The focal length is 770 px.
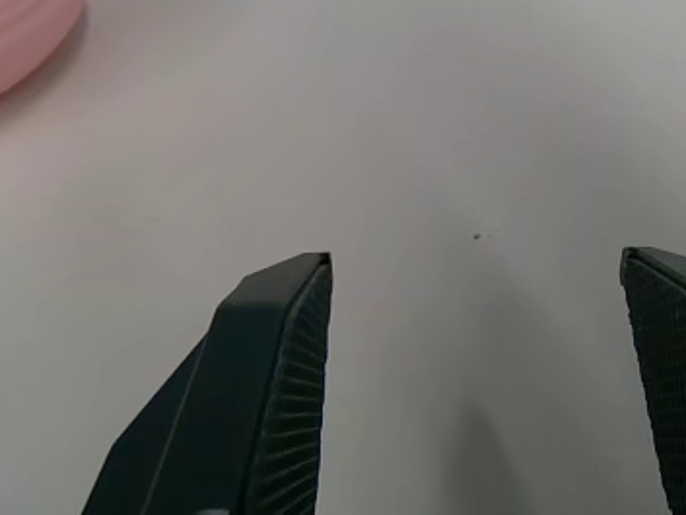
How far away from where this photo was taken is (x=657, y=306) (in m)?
0.089

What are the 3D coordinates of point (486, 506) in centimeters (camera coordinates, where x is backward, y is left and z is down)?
(-13.0, -2.4, 4.2)

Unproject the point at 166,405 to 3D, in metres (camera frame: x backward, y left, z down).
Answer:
(-0.070, 0.016, 0.013)

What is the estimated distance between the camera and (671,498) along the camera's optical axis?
0.084 meters

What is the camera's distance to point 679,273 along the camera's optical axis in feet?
0.279

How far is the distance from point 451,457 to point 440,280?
4.1 cm

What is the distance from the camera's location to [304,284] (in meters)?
0.087

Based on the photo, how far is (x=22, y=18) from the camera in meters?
0.207

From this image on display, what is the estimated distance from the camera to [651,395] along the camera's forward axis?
9.1 centimetres

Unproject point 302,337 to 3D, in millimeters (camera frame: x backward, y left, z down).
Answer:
(-80, 4, 8)

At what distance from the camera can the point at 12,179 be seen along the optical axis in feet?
0.682

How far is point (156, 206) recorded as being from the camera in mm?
196

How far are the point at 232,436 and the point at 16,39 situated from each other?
0.179m

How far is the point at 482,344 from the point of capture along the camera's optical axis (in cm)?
15.0
